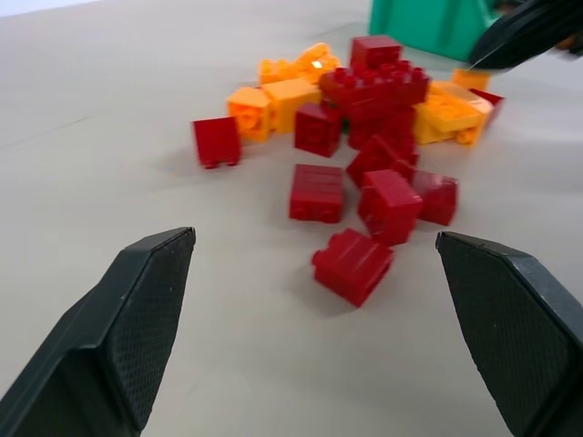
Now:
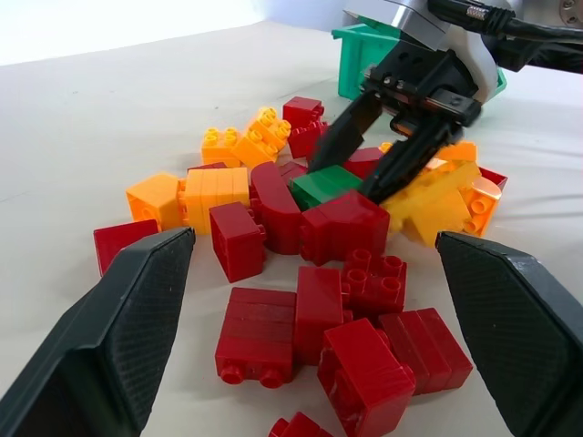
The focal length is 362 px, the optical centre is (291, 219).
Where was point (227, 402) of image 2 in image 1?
[297, 232]
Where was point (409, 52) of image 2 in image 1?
out of view
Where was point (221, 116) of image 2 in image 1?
[265, 52]
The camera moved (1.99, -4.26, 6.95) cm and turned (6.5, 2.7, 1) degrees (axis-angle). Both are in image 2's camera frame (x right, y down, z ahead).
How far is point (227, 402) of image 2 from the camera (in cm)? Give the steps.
Match in image 1: (297, 232)
Lens distortion: small
Without the rotation = (297, 232) rotated by (-6.5, -2.7, -1) degrees = (280, 274)
Shift in y = 274 − 402 = -128 px
Pixels from centre = 274 − 219 = 55 px
Depth = (focal length × move down − pixels from centre × move ahead) / shift = (362 × (-4.26) − 55 × 6.95) / (-128) = (-1542.12 − 382.25) / (-128) = -1924.37 / (-128) = 15.0 cm
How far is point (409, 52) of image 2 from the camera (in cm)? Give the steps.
Match in image 1: out of view, so can't triangulate
Estimated depth ≈ 21.1 cm
